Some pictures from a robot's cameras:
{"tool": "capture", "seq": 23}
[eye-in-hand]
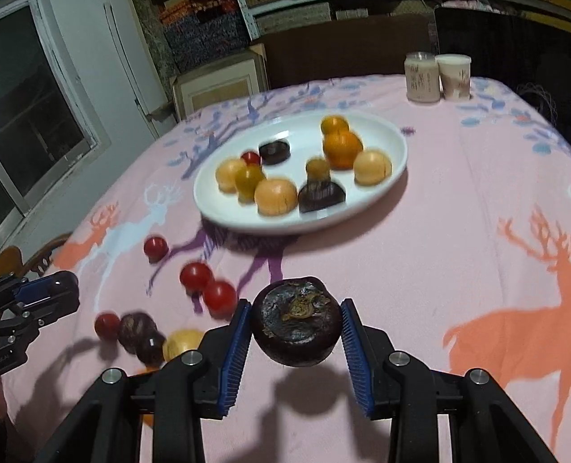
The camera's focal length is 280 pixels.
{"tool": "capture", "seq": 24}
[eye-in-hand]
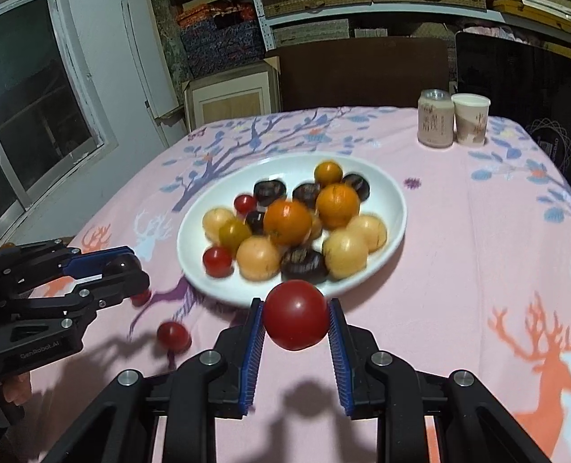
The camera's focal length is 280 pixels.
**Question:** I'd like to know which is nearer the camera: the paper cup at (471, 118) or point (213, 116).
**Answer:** The paper cup at (471, 118)

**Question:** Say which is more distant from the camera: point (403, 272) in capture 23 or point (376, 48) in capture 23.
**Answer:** Point (376, 48) in capture 23

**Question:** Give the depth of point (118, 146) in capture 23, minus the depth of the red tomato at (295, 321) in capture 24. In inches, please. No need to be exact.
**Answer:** 46 inches

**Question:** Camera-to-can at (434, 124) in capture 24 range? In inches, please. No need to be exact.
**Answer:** 15 inches

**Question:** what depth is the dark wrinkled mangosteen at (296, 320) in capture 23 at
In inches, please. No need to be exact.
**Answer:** 4 inches

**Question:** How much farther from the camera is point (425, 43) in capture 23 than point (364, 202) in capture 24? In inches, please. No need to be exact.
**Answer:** 24 inches

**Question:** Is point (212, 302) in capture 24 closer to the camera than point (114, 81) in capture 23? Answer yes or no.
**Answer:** Yes

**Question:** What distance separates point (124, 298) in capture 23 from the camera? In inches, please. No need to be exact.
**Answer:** 11 inches

